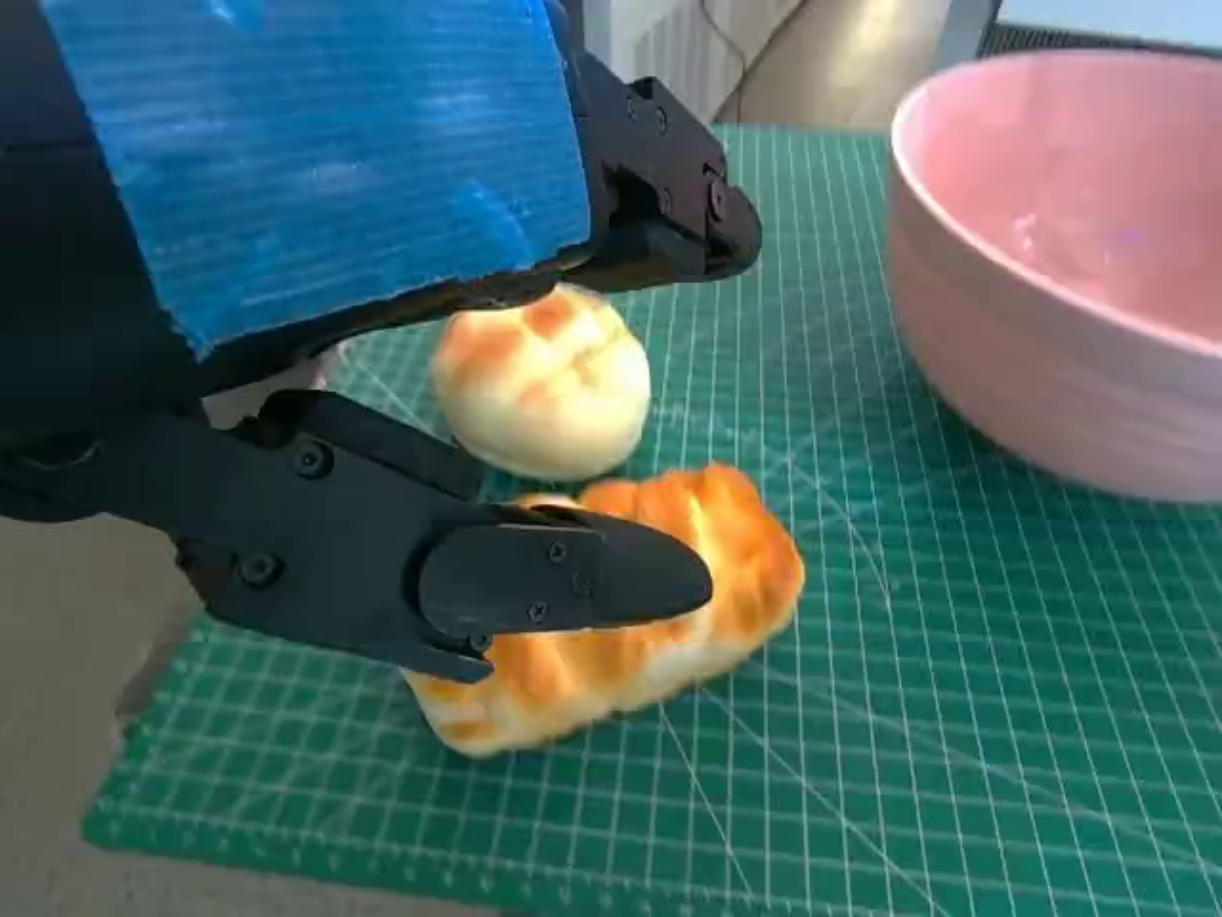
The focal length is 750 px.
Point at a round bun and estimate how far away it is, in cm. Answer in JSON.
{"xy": [541, 379], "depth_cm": 24.2}
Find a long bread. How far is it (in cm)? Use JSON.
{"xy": [652, 660], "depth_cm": 18.3}
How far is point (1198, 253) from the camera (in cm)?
28.6
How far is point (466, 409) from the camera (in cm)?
24.6
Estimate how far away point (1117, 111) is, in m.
0.28
